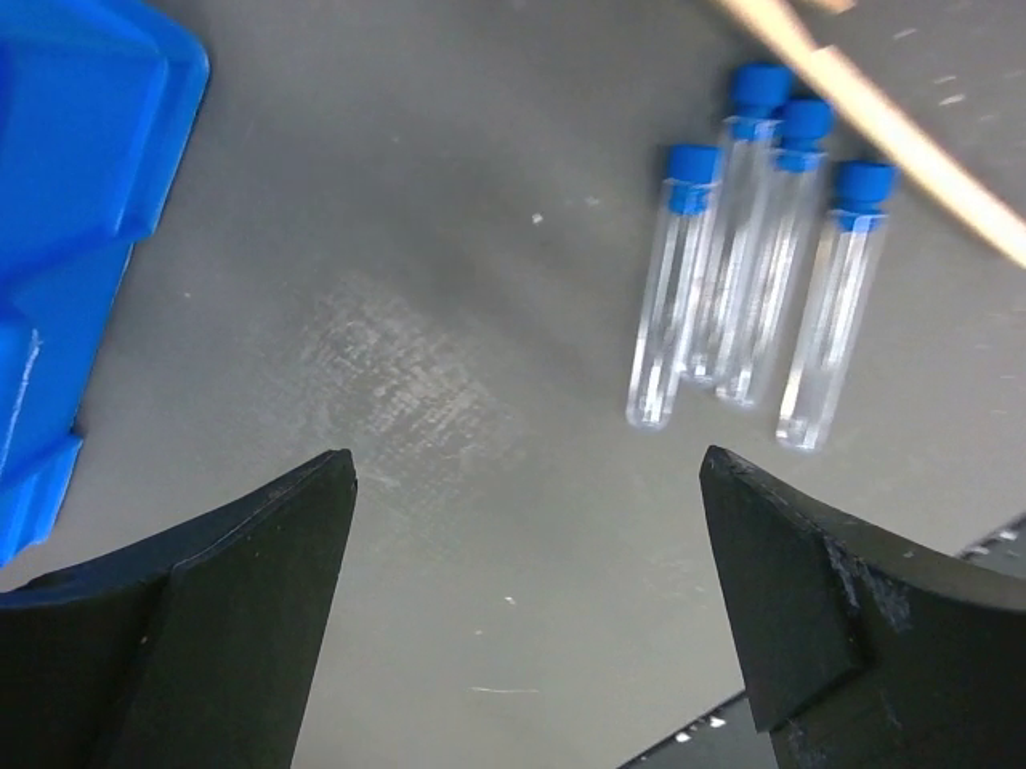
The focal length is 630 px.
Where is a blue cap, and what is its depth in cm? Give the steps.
Pixel: (693, 167)
Endpoints: (689, 213), (695, 144)
Apparent span = sqrt((695 - 689)**2 + (213 - 144)**2) = 69 px
Physical span ~ 1.7 cm
Depth = focal length * physical span / apparent span = 630 * 1.7 / 69 = 15.5 cm
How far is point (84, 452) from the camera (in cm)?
21.7
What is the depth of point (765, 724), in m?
0.108
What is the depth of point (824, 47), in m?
0.146
